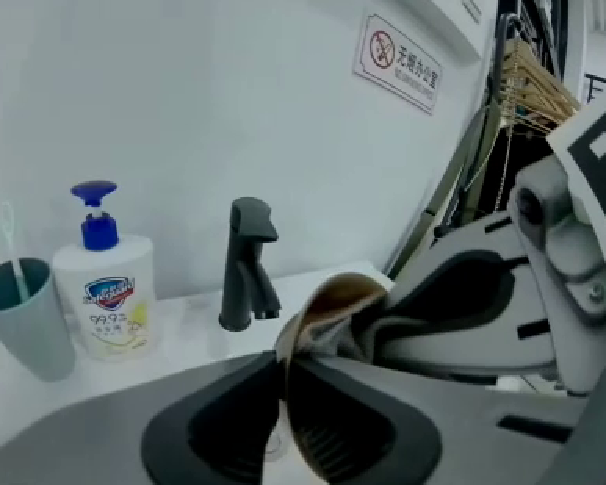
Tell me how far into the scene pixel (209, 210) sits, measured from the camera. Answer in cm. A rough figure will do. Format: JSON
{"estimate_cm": 31}
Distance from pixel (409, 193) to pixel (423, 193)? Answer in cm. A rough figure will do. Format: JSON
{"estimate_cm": 7}
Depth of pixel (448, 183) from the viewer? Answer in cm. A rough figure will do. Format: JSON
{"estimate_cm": 55}
